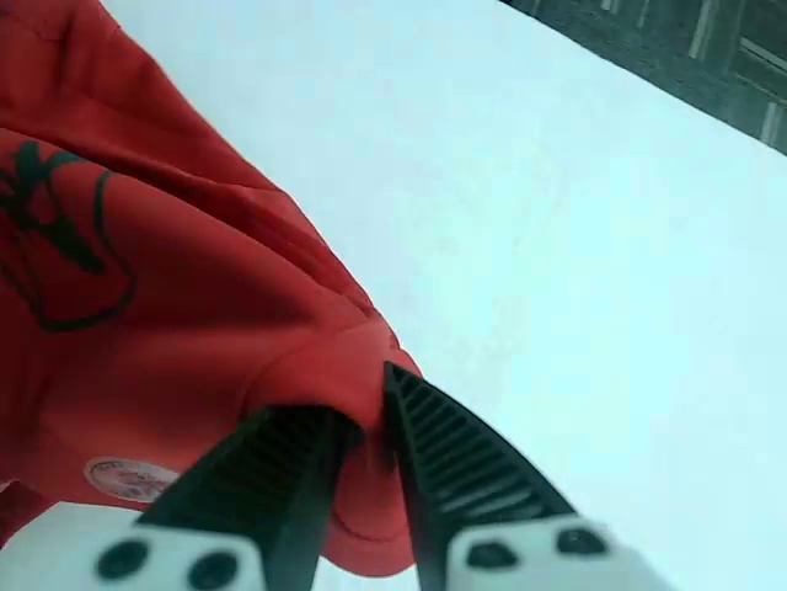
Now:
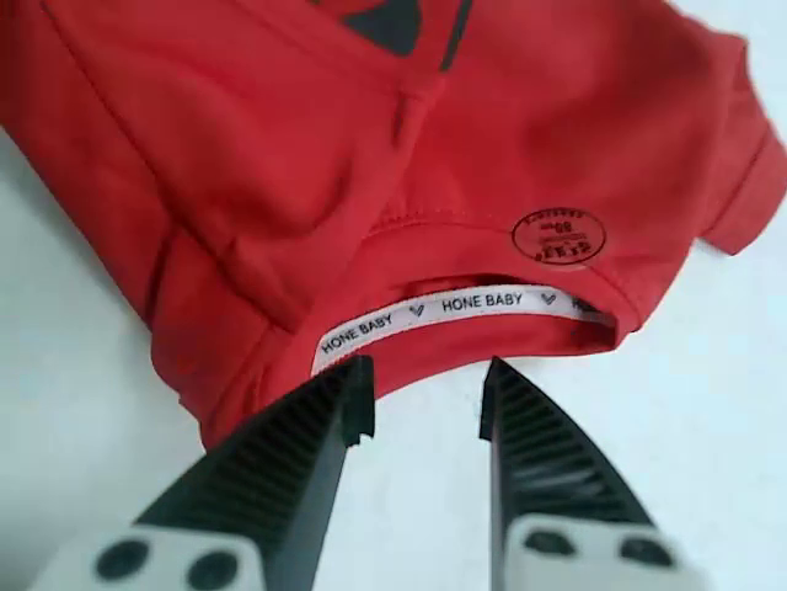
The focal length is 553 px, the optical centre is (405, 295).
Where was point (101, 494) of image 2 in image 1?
out of view
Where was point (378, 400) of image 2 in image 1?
out of view
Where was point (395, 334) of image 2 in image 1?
out of view
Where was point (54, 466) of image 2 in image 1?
out of view
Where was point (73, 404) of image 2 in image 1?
out of view
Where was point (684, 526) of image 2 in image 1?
out of view
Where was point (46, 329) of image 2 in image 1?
out of view
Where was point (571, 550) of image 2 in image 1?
on the gripper
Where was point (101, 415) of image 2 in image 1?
out of view
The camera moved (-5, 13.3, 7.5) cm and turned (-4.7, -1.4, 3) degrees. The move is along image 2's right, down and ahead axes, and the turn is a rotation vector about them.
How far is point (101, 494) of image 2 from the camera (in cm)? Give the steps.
Same point in image 1: out of view, so can't triangulate
Depth by eye ≈ 17.3 cm
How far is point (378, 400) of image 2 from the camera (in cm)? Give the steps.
Same point in image 1: out of view, so can't triangulate
Depth by eye ≈ 19.0 cm
